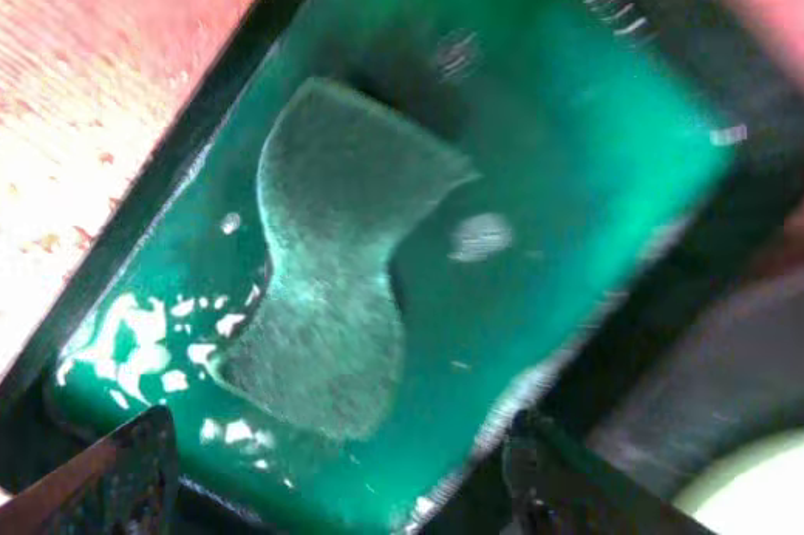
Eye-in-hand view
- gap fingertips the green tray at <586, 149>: 16.1cm.
